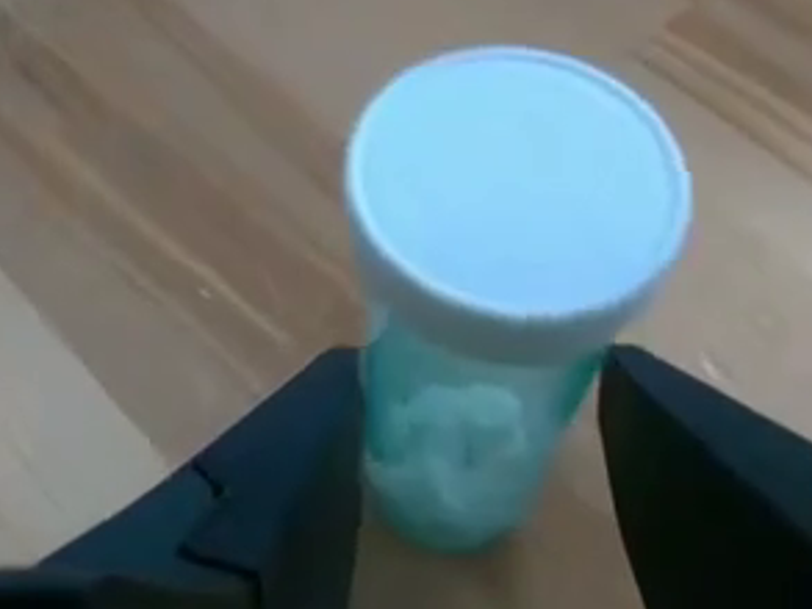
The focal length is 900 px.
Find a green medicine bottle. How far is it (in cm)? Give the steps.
Location: (508, 325)
Edges: (368, 306), (656, 288)
Size in the image = sqrt((656 - 368)^2 + (306 - 288)^2) = 289 px
Actual size: about 2.4 cm
Distance from the camera = focal length * actual size / size in the image = 900 * 2.4 / 289 = 7.5 cm
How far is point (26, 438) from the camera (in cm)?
11.9
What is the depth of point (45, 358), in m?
0.125
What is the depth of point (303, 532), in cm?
7.1
